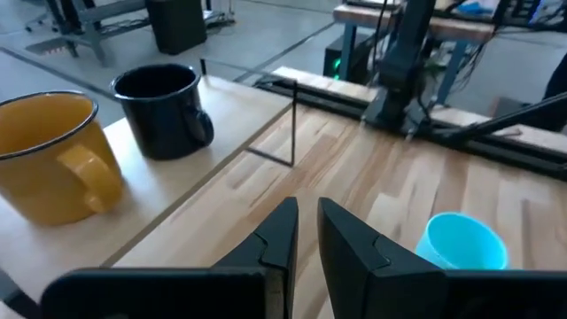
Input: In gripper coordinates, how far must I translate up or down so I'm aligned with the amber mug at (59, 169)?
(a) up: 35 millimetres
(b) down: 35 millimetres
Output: (b) down: 35 millimetres
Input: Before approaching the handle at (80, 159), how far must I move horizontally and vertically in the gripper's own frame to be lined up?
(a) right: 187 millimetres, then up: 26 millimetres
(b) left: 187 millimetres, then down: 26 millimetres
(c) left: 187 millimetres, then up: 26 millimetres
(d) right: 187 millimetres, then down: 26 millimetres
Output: (b) left: 187 millimetres, then down: 26 millimetres
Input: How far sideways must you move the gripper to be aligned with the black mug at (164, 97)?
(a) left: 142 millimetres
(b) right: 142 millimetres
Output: (a) left: 142 millimetres
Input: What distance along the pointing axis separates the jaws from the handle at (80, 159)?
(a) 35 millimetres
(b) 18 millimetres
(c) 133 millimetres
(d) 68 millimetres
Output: (c) 133 millimetres
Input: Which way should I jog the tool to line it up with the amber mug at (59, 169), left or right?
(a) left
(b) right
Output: (a) left
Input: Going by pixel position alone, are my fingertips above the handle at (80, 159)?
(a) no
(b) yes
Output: (a) no
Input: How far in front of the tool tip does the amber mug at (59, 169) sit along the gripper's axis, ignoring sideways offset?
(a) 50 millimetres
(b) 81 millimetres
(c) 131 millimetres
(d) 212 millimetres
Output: (c) 131 millimetres
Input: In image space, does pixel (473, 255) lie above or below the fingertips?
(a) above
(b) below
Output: (b) below
